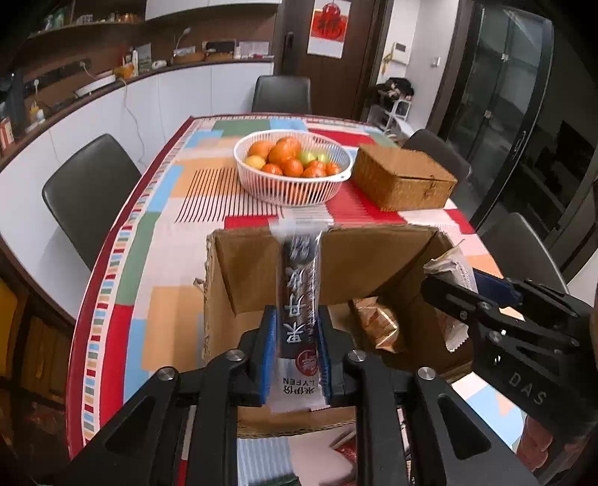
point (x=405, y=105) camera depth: 1.573 metres.
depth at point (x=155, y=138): 1.319 metres.
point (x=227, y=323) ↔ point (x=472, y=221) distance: 1.690 metres.
